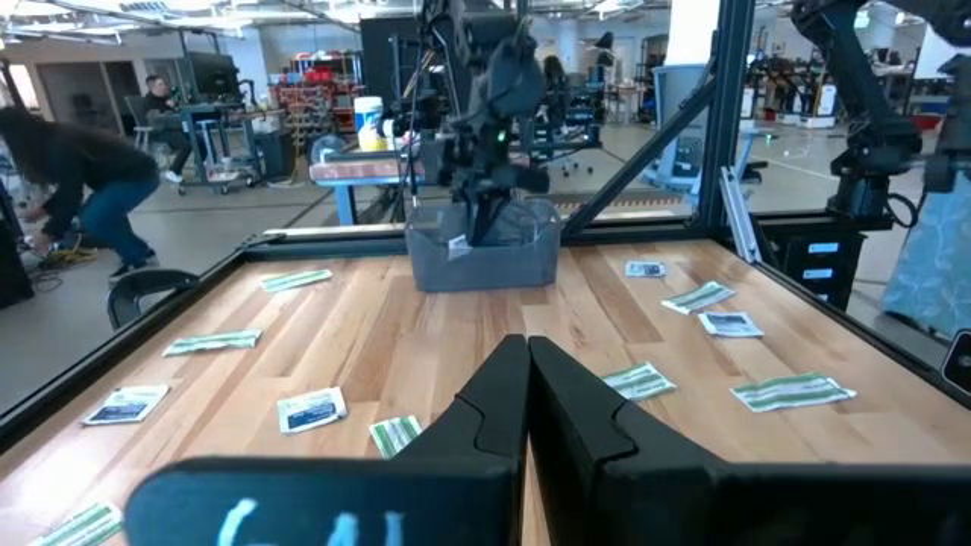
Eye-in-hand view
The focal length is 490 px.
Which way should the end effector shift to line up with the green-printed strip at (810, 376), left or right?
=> right
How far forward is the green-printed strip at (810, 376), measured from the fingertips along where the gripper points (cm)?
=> 26.9
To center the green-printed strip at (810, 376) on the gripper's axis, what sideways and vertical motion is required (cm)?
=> right by 26.5, then down by 16.7
